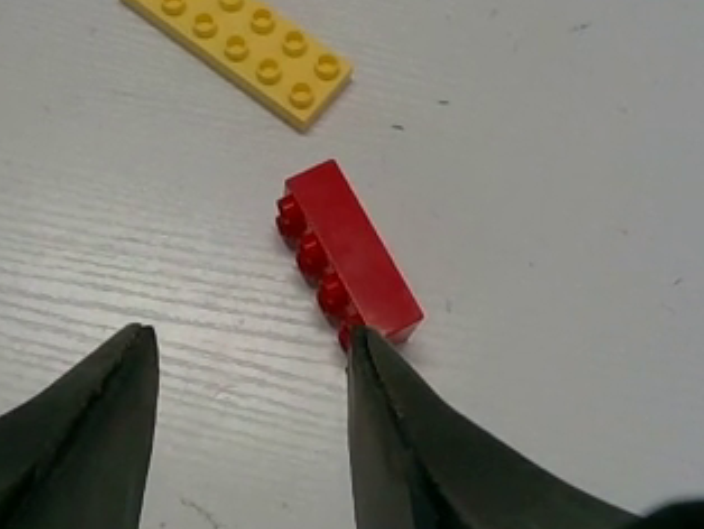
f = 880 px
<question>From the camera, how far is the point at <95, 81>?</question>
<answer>It's roughly 337 mm from the lens.</answer>
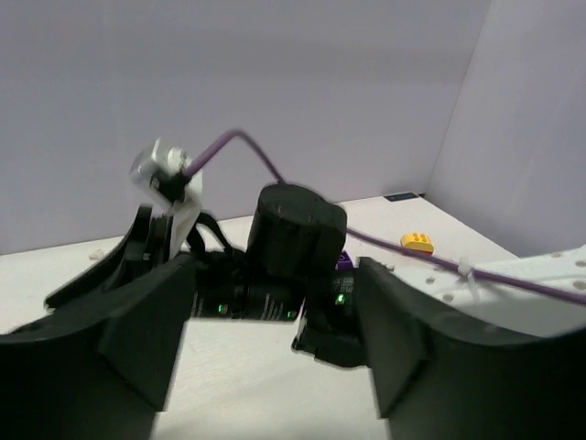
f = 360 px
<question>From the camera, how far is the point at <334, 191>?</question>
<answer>It's roughly 910 mm from the lens.</answer>
